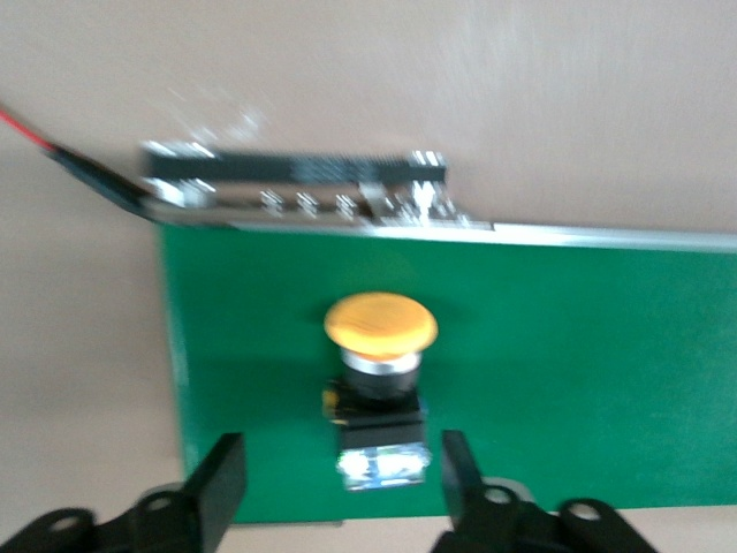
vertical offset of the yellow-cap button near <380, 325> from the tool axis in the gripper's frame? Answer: 1.7 in up
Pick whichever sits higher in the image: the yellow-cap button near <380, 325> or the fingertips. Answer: the yellow-cap button near <380, 325>
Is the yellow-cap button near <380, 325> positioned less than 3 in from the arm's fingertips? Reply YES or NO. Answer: YES
